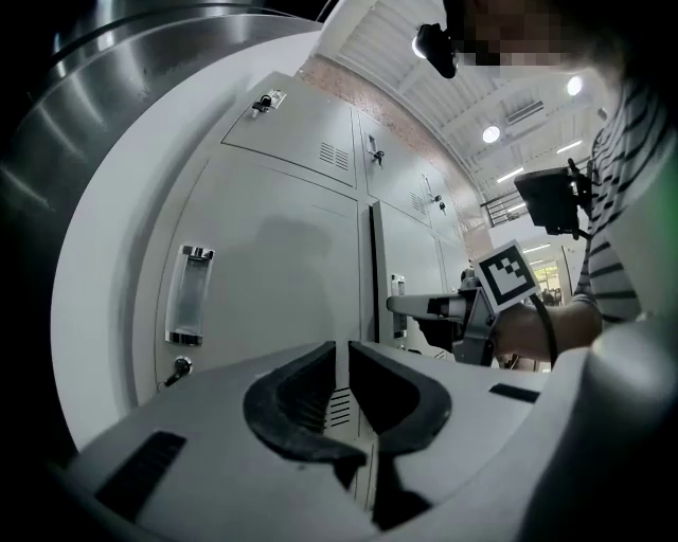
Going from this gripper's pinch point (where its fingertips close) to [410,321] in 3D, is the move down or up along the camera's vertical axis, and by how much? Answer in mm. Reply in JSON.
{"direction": "down", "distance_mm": 46}

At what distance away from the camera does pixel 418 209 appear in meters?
0.430

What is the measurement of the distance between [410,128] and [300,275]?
334.0 cm

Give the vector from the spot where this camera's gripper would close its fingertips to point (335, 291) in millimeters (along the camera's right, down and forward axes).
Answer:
(-15, -20, 114)

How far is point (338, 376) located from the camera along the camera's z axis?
0.639 ft

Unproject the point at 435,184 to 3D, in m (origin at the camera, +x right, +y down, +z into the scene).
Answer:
(0.421, -0.369, 0.595)

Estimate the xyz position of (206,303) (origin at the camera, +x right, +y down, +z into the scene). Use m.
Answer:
(-0.142, 0.037, 0.138)

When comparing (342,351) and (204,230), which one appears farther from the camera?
(342,351)

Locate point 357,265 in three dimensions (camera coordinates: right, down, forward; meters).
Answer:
(0.028, -0.005, 0.257)

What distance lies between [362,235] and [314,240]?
96mm

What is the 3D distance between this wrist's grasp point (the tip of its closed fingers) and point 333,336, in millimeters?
106

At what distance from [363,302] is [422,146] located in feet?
9.954

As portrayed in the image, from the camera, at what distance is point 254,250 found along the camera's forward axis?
180 millimetres

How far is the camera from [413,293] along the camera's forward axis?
0.313 metres

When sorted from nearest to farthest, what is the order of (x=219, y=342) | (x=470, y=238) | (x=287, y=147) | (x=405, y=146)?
(x=219, y=342)
(x=287, y=147)
(x=405, y=146)
(x=470, y=238)

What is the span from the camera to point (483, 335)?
0.136 metres

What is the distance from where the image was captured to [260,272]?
17.7cm

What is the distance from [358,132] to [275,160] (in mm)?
306

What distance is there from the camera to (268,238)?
19.2 cm

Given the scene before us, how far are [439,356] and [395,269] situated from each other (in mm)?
250

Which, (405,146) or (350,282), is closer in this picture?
(350,282)

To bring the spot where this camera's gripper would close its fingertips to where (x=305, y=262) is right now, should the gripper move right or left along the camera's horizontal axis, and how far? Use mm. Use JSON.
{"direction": "left", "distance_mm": 54}

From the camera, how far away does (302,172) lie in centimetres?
24.4

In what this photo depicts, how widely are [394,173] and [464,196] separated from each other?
370.4cm

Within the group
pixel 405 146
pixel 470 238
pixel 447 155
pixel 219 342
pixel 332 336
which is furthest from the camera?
pixel 447 155

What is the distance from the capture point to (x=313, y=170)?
0.840 ft

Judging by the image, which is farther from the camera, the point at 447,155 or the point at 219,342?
the point at 447,155
